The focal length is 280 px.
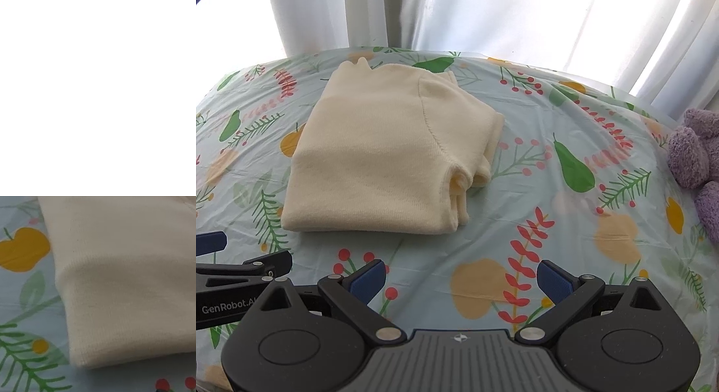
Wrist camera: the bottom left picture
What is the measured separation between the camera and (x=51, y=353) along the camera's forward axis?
22.5 centimetres

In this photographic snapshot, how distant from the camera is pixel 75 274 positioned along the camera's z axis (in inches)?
8.68

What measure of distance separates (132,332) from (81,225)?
107 mm

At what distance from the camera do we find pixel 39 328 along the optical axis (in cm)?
23.7

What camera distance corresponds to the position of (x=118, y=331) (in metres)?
0.20

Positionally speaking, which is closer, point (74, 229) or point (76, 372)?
point (76, 372)

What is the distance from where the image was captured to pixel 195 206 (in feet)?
0.99

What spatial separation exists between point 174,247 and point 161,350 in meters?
0.10

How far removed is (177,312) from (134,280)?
0.04 meters

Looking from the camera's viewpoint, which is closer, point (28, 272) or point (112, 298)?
point (112, 298)

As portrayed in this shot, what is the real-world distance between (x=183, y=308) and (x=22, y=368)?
139mm

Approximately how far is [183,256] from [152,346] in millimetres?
90

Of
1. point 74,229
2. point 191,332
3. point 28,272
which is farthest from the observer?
point 28,272

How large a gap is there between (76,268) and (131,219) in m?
0.08

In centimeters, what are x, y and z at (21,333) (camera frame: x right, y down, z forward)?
(-6.5, 3.3, 23.3)

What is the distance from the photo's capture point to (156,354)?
212 mm

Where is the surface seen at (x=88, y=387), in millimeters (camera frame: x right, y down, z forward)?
(-7, 73, 211)

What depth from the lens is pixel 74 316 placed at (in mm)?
211

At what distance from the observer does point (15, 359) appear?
0.22 metres

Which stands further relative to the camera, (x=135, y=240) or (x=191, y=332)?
(x=135, y=240)

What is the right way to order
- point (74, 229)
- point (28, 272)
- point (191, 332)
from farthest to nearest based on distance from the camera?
point (28, 272)
point (74, 229)
point (191, 332)

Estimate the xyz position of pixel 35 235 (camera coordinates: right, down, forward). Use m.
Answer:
(-0.069, -0.066, 0.307)

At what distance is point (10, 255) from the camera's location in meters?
0.29
